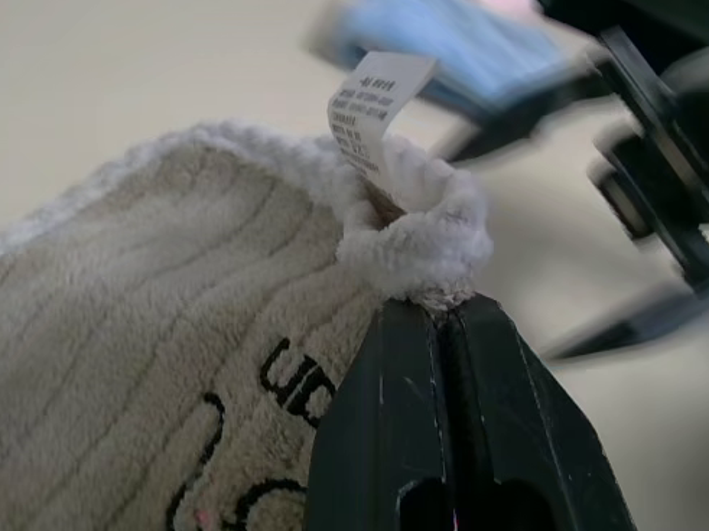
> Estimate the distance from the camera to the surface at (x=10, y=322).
13 centimeters
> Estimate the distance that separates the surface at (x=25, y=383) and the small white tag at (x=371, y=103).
9 centimeters
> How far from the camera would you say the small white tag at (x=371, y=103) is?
11 centimeters
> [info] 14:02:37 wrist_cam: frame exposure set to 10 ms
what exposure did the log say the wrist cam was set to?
the log says the exposure was set to 10 ms.
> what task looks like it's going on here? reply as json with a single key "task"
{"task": "picking up a cloth by its edge"}
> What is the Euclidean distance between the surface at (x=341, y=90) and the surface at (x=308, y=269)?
4 centimeters
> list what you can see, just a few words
beige cloth, white tag, black grippers, blurry blue item, pale surface
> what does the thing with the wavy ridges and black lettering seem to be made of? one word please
fabric
